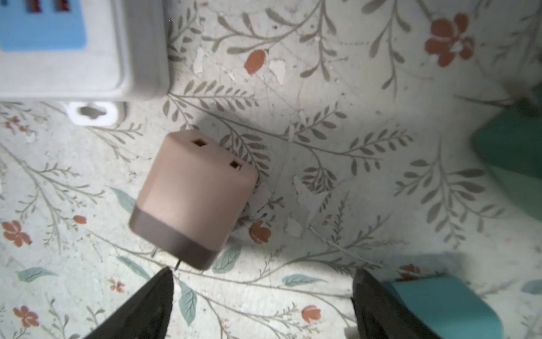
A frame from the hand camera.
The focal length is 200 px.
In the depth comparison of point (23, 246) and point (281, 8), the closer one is point (281, 8).
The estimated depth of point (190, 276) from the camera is 0.12 m.
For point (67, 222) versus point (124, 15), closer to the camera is point (124, 15).
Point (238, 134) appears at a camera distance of 0.10 m.
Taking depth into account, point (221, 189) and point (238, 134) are 0.03 m apart.
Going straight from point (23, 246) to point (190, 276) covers 0.11 m.
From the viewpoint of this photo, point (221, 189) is 0.08 m away.
